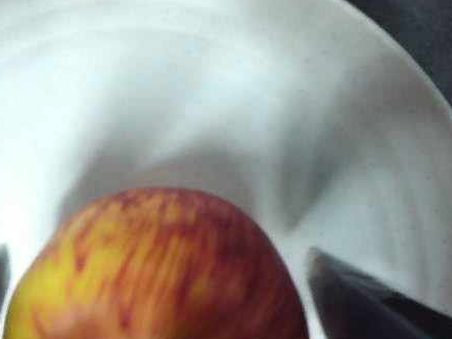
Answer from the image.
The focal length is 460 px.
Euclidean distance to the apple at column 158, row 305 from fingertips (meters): 0.050
